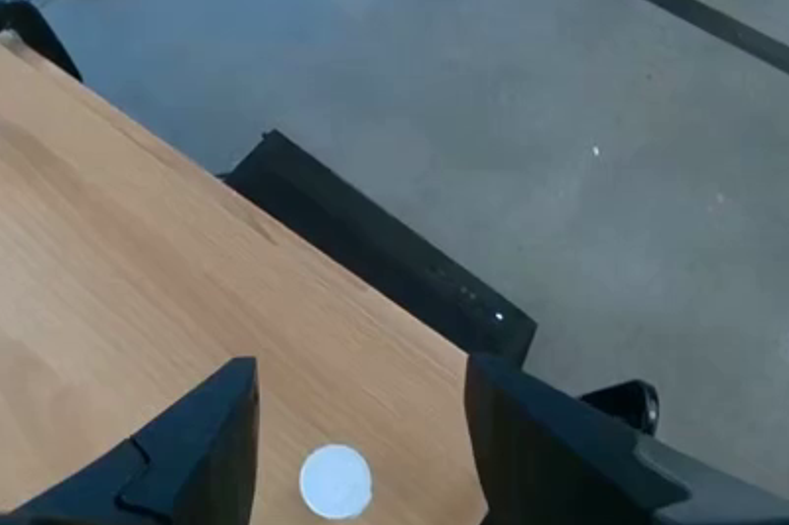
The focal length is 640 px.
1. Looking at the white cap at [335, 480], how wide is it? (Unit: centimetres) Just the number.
2.6
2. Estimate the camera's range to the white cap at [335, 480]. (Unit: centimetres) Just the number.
23.4
